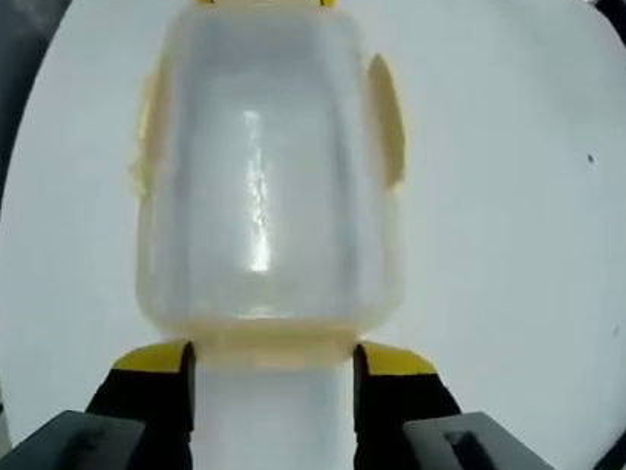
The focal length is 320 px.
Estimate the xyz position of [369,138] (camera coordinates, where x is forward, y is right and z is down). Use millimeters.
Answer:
(212, 40, -65)

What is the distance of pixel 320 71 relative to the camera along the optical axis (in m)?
0.217

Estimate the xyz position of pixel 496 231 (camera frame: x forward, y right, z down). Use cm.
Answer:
(22.6, 14.5, 0.1)

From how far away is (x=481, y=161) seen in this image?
235 millimetres

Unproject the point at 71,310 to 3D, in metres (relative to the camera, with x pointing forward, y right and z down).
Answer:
(0.162, -0.152, 0.053)

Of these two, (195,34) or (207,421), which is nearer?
(207,421)

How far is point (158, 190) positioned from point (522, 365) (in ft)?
0.995

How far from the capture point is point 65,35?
18.9 cm

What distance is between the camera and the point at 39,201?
167 millimetres

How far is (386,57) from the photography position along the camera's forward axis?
237 mm

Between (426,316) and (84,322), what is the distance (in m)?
0.221

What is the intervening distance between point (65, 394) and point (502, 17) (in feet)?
1.915

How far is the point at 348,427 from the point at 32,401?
8.64 inches

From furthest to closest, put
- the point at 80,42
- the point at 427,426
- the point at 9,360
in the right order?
1. the point at 80,42
2. the point at 9,360
3. the point at 427,426

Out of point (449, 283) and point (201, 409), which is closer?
point (201, 409)

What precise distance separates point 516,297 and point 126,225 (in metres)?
0.289

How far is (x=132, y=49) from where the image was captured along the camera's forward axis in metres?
0.198

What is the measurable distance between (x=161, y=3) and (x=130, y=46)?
0.188 ft

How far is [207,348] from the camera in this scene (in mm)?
115

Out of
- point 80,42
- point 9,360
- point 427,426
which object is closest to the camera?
point 427,426

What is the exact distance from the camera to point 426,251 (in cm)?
21.1

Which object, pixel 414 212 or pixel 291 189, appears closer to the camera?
pixel 291 189

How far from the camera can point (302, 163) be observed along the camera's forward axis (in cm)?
18.9
